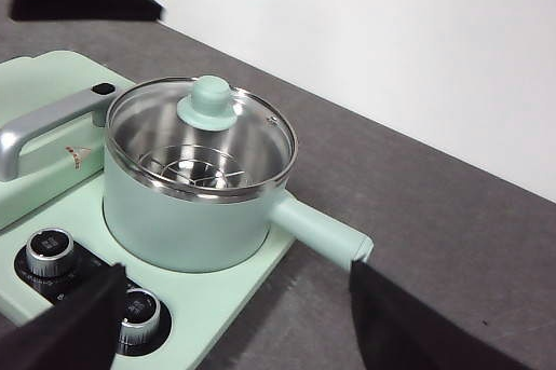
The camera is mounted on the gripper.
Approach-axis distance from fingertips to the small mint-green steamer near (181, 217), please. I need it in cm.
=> 21.2
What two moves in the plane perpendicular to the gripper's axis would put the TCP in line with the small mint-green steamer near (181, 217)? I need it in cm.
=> left: 4.1 and down: 9.5
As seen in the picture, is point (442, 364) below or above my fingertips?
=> below
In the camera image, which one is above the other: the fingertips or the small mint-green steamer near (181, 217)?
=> the small mint-green steamer near (181, 217)
